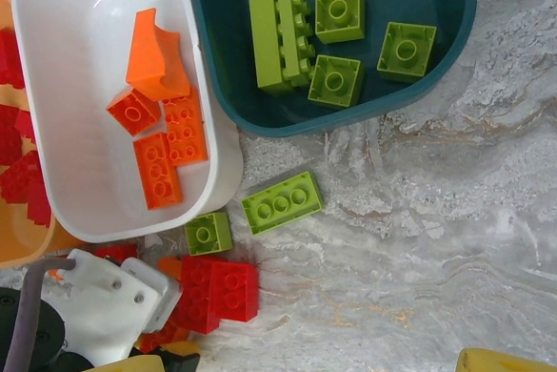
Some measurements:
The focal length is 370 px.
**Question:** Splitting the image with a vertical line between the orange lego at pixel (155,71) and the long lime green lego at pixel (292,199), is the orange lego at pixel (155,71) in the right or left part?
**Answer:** left

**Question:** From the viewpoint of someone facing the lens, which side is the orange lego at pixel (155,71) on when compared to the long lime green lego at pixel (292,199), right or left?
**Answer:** right

